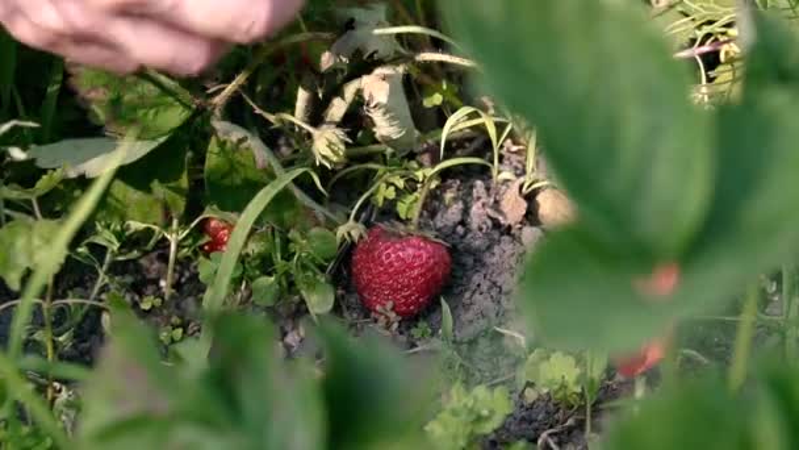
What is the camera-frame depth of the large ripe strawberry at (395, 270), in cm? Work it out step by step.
Edge pixels: (350, 267), (451, 267)
Physical size parallel to the image plane ≈ 3.2 cm
Size in the image = 451 - 350 = 101 px
Focal length ≈ 2540 px
Distance = focal length × physical size / size in the image = 2540 × 3.2 / 101 = 80.5 cm
